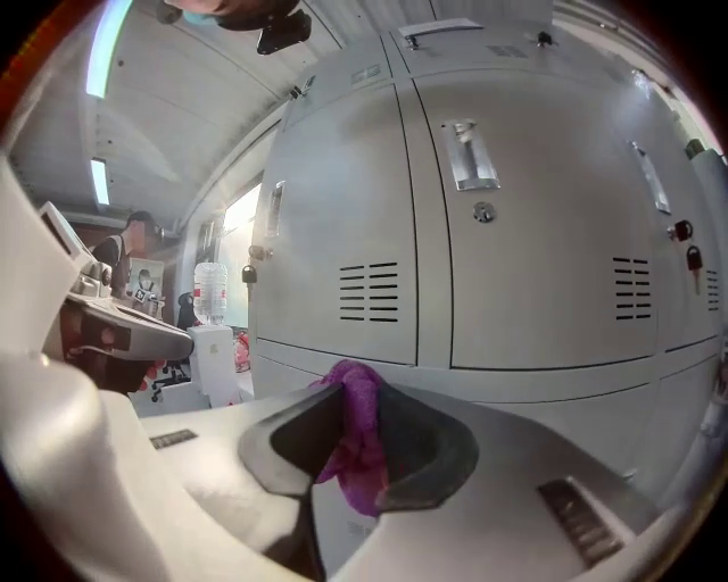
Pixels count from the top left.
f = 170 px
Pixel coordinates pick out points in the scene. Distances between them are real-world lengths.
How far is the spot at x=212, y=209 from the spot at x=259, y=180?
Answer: Around 1354 mm, point to point.
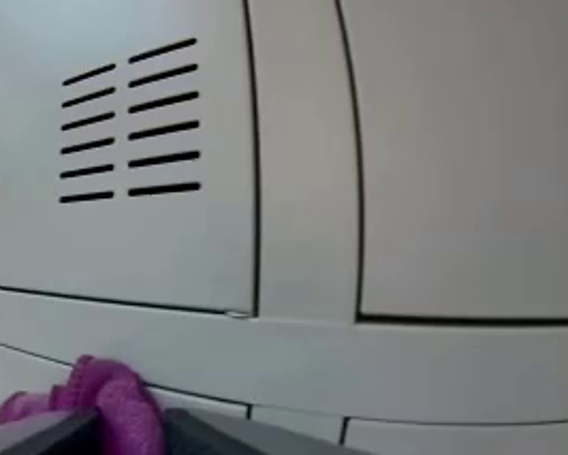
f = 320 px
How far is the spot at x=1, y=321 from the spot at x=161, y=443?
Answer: Around 103 mm, point to point.
